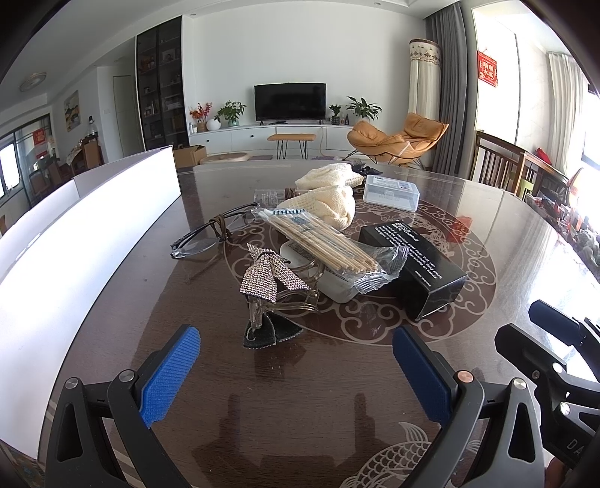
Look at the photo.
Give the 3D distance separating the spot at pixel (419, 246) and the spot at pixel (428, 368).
approximately 5.8 inches
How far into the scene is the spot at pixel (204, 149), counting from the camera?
approximately 101.1 inches
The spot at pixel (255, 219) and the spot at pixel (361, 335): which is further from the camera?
the spot at pixel (255, 219)
